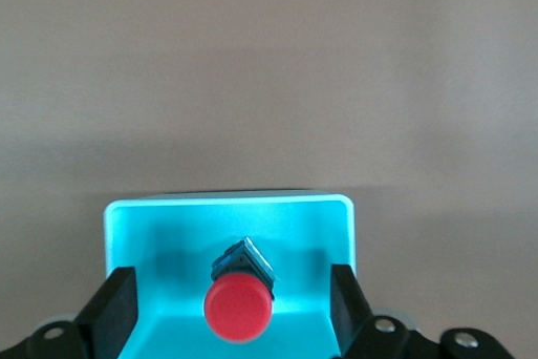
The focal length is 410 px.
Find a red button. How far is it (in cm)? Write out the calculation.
Pixel: (237, 307)
Edge pixels: (238, 273), (238, 342)
Apparent size = 342 - 273 = 69 px
Real size ≈ 3.8 cm
Distance from the camera = focal length * real size / apparent size = 410 * 3.8 / 69 = 22.6 cm
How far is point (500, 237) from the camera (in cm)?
29.9
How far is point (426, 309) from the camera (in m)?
0.30
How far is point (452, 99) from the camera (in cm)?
29.9
